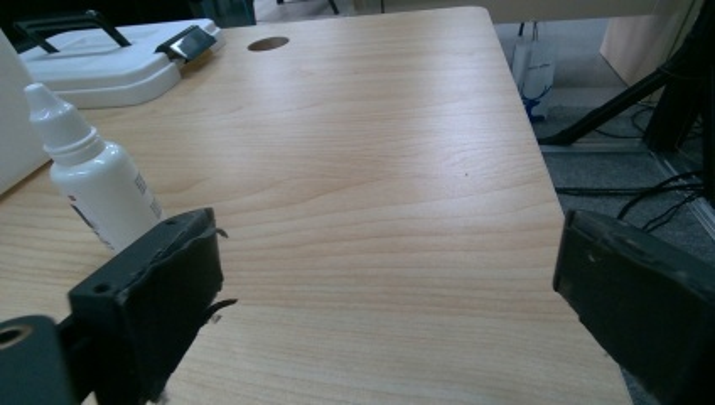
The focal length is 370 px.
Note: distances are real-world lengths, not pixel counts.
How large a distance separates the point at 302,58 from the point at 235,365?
319 millimetres

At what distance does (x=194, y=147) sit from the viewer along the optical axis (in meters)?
0.258

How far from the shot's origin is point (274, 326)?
14.1cm

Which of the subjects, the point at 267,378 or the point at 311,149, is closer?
the point at 267,378

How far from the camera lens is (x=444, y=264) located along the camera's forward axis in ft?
0.504

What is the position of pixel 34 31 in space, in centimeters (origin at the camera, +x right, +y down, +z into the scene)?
(-34.8, -18.4, 39.4)

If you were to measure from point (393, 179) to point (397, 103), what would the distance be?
0.300ft

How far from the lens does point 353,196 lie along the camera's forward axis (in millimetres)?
195

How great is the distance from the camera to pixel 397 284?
0.488 ft

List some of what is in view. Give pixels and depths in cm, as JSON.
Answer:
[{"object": "bottle", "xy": [100, 179], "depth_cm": 15.3}]

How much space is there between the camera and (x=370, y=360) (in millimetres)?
126

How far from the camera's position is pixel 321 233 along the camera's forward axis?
177mm

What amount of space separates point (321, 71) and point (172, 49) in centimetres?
15.2

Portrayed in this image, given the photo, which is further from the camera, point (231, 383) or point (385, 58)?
point (385, 58)

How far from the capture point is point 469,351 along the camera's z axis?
0.124m

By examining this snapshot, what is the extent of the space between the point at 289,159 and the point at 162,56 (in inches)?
8.55

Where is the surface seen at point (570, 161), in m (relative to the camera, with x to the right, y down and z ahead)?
(0.862, -0.165, 1.470)

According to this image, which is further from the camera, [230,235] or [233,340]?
[230,235]
